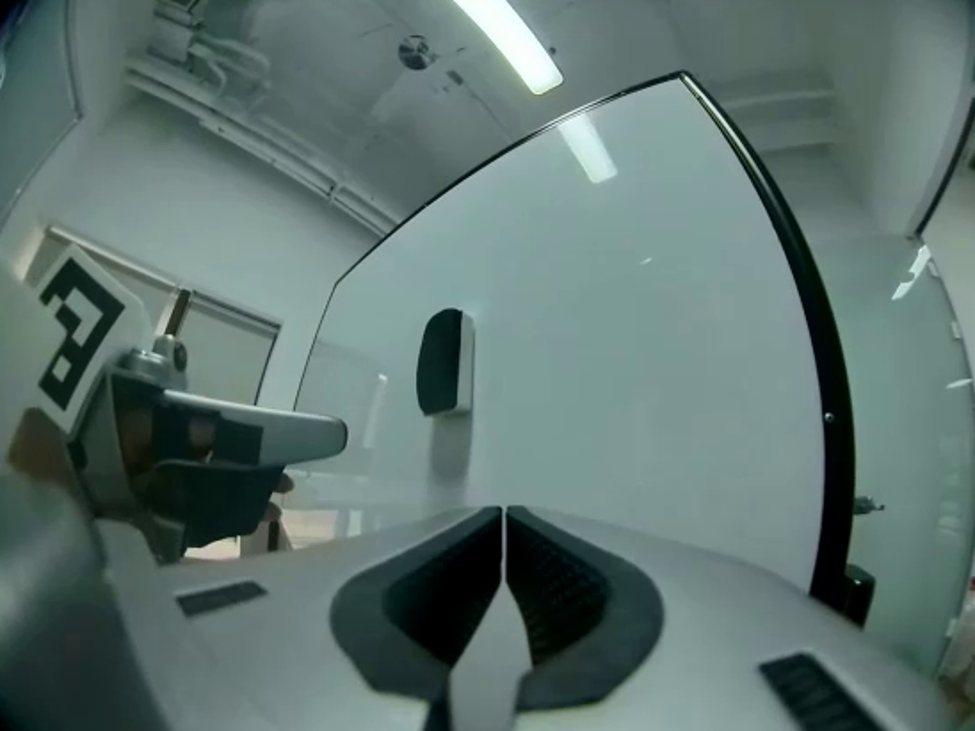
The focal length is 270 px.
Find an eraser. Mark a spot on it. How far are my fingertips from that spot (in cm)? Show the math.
Where the fingertips would meet: at (480, 501), depth ≈ 10.7 cm
Eraser: at (443, 361), depth ≈ 25.9 cm
Forward = object depth − fingertip depth = 25.9 − 10.7 = 15.2 cm
Right of the fingertips ≈ -4.5 cm
Down from the fingertips ≈ -6.6 cm
Straight-line distance = √(forward² + right² + down²) = √(15.2² + (-4.5)² + (-6.6)²) = 17.2 cm
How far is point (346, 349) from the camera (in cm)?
56.8
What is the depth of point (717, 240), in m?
0.16
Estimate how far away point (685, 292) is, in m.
0.17
